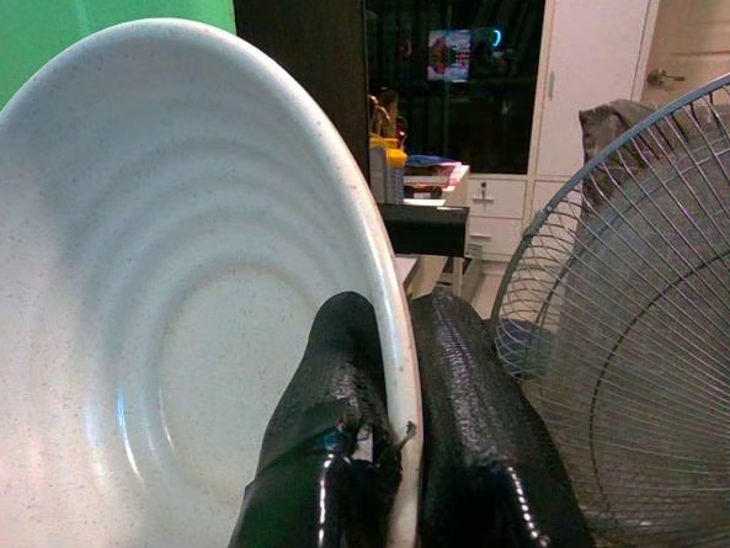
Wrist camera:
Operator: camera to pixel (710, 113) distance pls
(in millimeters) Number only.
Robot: 274
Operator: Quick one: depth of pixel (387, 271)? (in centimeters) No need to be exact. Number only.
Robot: 7
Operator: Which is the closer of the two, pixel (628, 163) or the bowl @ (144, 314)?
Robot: bowl @ (144, 314)
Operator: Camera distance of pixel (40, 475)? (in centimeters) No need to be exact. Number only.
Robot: 14
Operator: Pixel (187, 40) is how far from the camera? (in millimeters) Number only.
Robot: 90
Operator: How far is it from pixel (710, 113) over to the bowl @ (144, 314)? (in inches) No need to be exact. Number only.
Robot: 12
